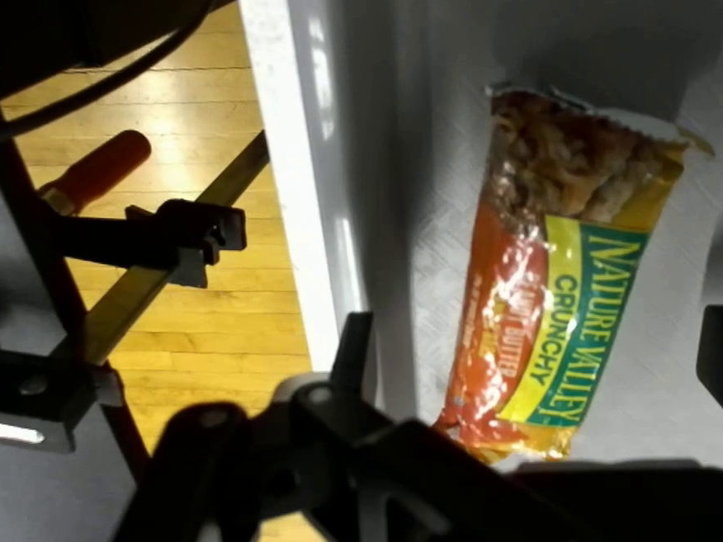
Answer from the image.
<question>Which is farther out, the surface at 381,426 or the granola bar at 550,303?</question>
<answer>granola bar at 550,303</answer>
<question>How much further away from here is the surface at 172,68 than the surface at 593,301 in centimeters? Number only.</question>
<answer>95.1</answer>
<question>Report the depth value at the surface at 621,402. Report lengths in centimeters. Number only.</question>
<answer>19.4</answer>
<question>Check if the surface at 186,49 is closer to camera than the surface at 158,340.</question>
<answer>Yes</answer>
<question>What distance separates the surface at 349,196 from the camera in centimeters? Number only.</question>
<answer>15.3</answer>
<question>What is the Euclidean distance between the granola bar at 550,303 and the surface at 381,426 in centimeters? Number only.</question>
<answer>6.6</answer>
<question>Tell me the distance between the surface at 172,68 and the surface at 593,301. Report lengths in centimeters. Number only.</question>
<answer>108.8</answer>
